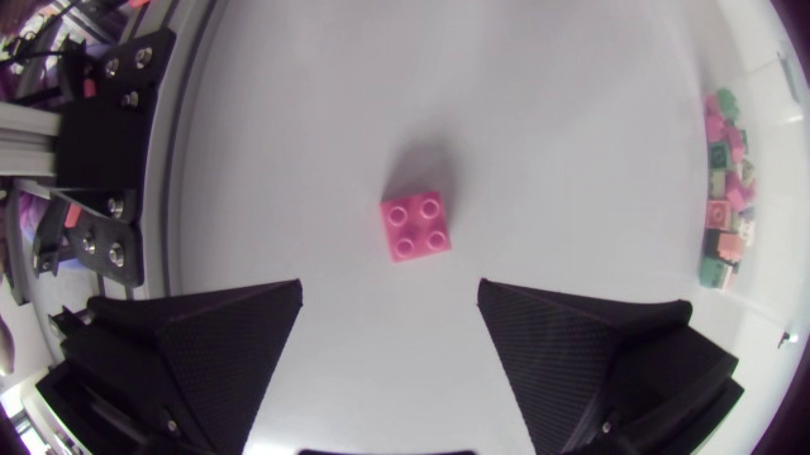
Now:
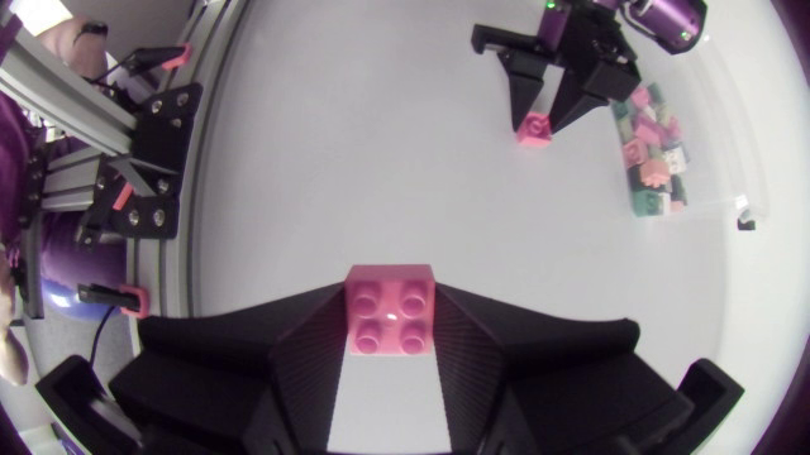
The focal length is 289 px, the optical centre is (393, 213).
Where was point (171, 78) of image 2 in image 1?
[139, 21]
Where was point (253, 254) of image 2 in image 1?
hidden
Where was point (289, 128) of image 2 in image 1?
[313, 106]
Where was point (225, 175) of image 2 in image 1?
[211, 174]
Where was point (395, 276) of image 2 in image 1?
moved
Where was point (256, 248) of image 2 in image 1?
hidden
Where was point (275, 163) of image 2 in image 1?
[288, 166]
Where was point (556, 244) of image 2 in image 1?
hidden
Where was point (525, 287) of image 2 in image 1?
hidden
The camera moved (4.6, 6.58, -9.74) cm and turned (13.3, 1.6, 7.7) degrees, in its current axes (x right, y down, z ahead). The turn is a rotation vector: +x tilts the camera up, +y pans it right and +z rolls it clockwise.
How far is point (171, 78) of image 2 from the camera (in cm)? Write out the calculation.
In image 1: (139, 21)
Lens distortion: too large to triangulate
Estimated depth ≈ 23.2 cm
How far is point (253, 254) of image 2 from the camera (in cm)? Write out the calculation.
In image 1: hidden, so can't triangulate
Estimated depth ≈ 23.9 cm
